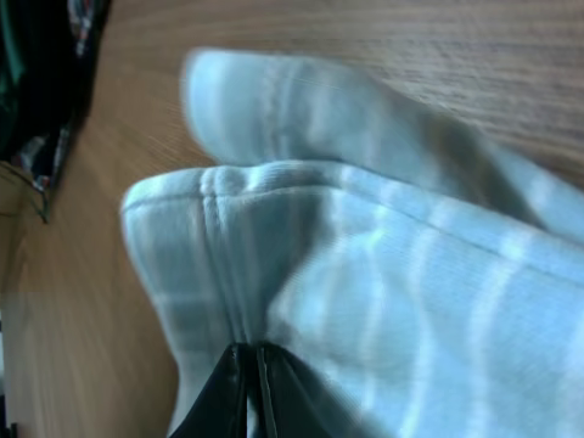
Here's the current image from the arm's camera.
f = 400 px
How far off is the surface at (41,192) from the surface at (455,323)?
[A] 0.258 meters [B] 0.181 meters [C] 0.368 meters [D] 0.524 meters
[D] 0.524 meters
Estimate the distance that separates the surface at (247,320) and the surface at (274,127).
[A] 0.057 meters [B] 0.036 meters
[A] 0.057 meters
The surface at (125,250) or the surface at (232,209): which one is farther away from the camera?
[A] the surface at (232,209) [B] the surface at (125,250)
[B] the surface at (125,250)
Which lies at the greater depth: the surface at (274,127) or the surface at (41,192)?
[A] the surface at (41,192) [B] the surface at (274,127)
[A] the surface at (41,192)
Tell me the distance from the camera to the surface at (161,295).
[A] 0.118 meters [B] 0.217 meters
[A] 0.118 meters
Tell me how far into the scene the surface at (247,320) sits, measured from the camera.
[A] 0.484 meters [B] 0.238 meters [C] 0.117 meters
[C] 0.117 meters
